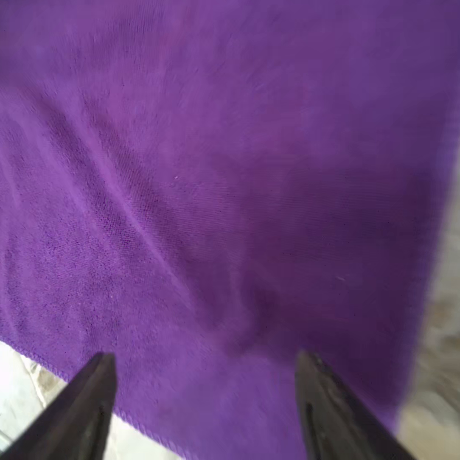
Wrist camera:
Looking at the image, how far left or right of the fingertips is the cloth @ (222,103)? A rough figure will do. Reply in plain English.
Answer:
Laterally, the cloth @ (222,103) lies away from the gripper tips by 6 millimetres right.
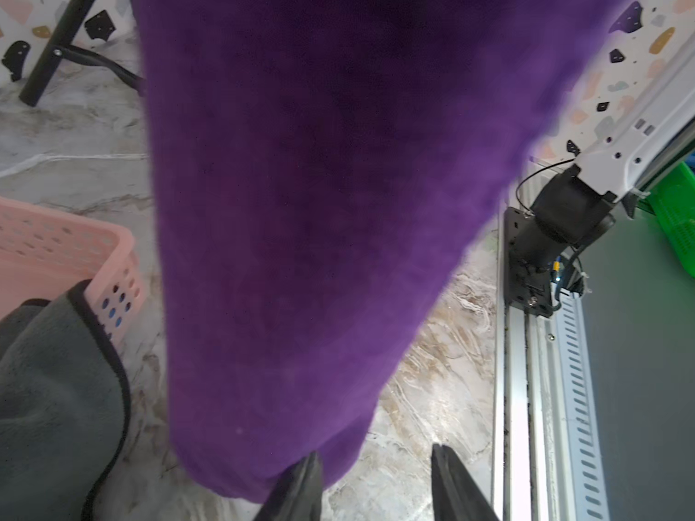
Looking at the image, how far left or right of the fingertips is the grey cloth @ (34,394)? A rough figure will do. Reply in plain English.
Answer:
Laterally, the grey cloth @ (34,394) lies away from the gripper tips by 186 millimetres left.
